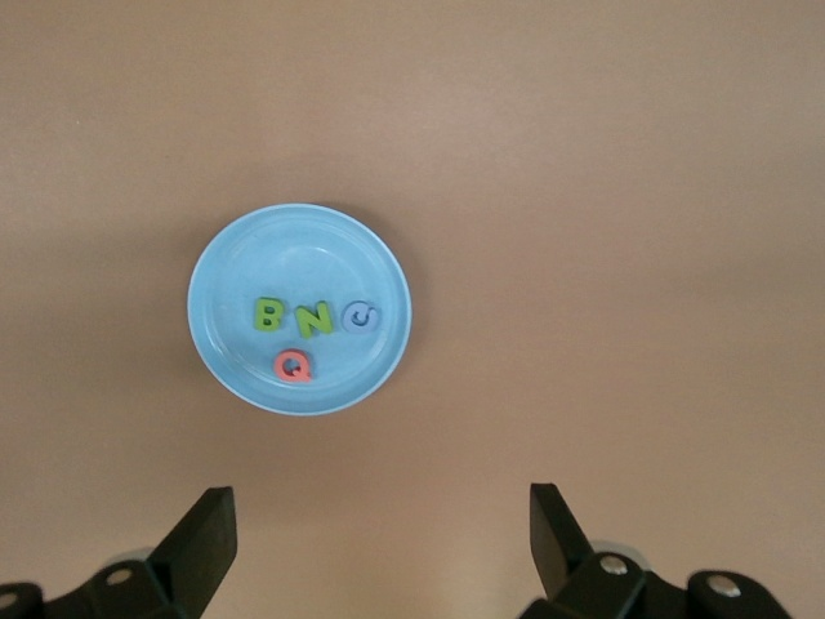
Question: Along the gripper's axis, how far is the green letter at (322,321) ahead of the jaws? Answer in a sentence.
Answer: Projected onto the approach axis, the distance from the fingertips to the green letter at (322,321) comes to 306 mm.

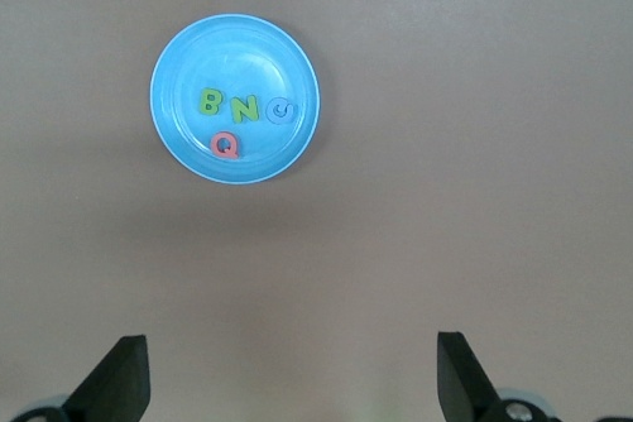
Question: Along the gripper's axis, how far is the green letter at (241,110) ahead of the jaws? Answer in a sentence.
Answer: Projected onto the approach axis, the distance from the fingertips to the green letter at (241,110) comes to 435 mm.

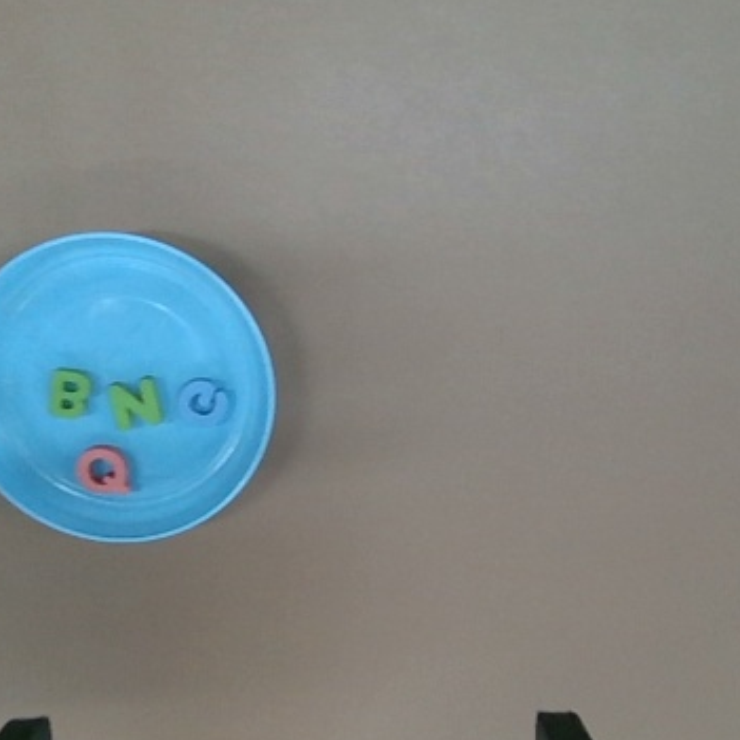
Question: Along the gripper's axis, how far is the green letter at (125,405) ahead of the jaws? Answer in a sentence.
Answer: Projected onto the approach axis, the distance from the fingertips to the green letter at (125,405) comes to 366 mm.

